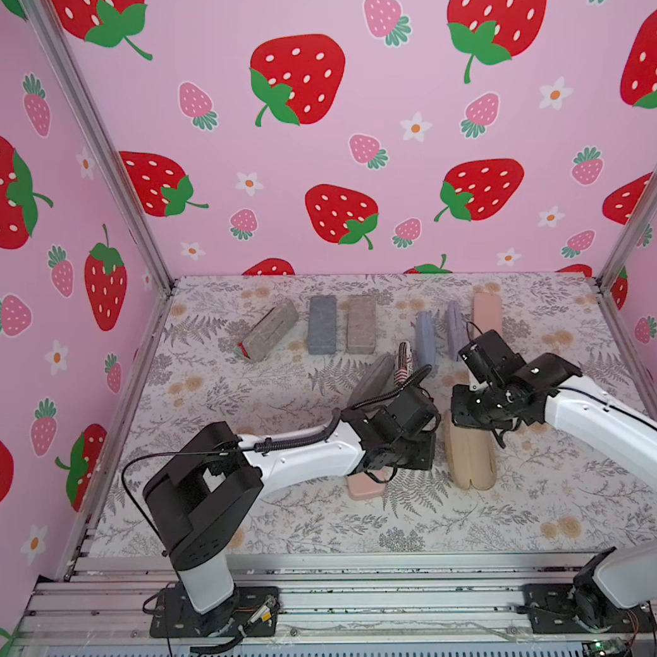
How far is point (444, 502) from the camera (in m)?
0.87
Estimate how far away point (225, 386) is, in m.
1.03
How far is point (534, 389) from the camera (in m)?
0.57
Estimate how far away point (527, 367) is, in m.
0.61
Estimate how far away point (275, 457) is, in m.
0.51
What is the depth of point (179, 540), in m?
0.45
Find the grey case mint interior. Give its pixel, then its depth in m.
(360, 326), 1.105 m
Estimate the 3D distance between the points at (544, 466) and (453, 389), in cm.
30.9
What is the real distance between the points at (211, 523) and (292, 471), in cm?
10.7
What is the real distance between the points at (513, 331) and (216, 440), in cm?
83.6
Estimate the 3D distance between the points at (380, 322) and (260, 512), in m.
0.52
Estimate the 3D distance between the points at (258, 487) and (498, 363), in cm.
36.7
